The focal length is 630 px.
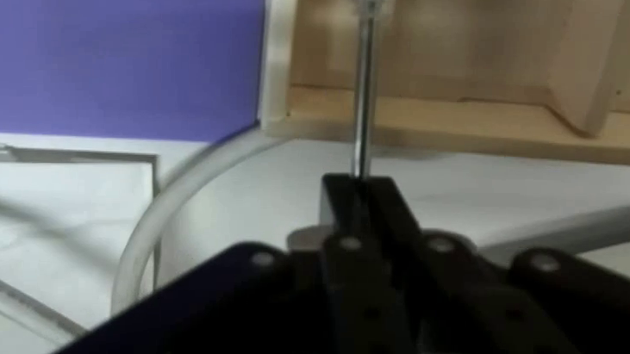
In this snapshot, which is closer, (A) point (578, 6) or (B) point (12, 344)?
(A) point (578, 6)

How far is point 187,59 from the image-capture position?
0.621 ft

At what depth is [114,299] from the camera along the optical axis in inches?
8.49

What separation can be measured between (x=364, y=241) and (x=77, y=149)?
0.373 feet

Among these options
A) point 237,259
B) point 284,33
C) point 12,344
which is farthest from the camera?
point 12,344

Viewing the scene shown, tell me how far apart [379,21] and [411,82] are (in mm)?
33

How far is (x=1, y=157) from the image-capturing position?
0.196 m

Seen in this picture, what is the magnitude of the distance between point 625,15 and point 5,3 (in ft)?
0.577

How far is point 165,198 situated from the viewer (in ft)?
0.665

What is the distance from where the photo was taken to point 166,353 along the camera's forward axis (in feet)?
0.307

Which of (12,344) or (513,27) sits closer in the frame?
(513,27)

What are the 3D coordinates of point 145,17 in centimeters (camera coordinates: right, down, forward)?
(-5.1, -4.8, 18.2)

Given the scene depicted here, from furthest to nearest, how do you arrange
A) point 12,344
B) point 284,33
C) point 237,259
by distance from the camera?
point 12,344
point 284,33
point 237,259

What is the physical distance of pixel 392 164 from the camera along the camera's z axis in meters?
0.213

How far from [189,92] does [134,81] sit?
1.7cm

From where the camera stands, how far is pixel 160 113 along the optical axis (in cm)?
19.6

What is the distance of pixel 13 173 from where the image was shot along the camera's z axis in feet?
0.645

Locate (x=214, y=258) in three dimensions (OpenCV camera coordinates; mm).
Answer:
(-19, 16, 120)

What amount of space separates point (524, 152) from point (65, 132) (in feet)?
0.457

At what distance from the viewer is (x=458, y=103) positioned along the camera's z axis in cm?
19.6

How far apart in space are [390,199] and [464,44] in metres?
0.064

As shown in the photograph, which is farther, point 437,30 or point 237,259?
point 437,30

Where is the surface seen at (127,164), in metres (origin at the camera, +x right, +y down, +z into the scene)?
(-0.061, -0.004, 0.201)
